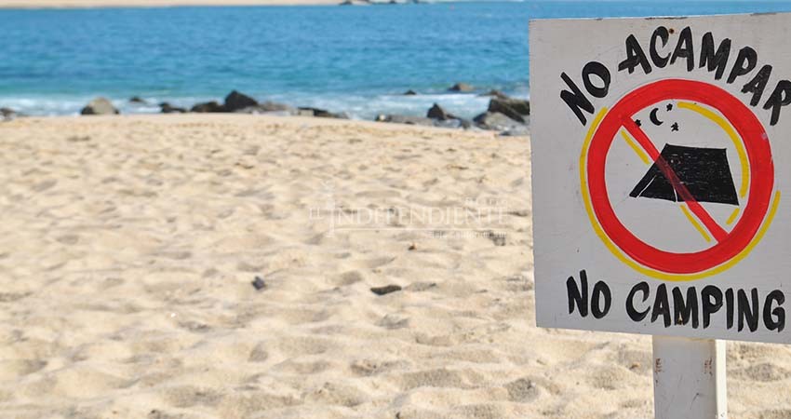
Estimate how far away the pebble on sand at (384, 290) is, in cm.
363.3
